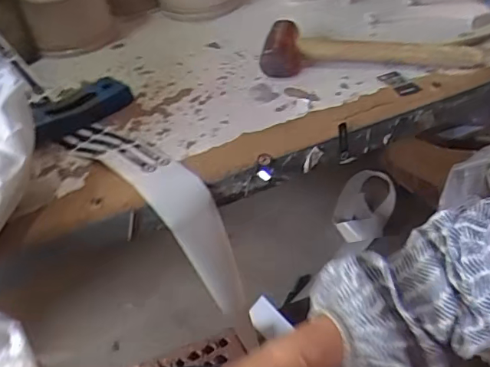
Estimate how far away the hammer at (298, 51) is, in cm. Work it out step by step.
Opposite edges: (260, 54), (485, 54)
Real size across the line of sight ≈ 30.1 cm
Size in pixels = 485 − 260 = 225 px
Focal length ≈ 510 px
Distance = focal length × real size / size in pixels = 510 × 30.1 / 225 = 68.2 cm
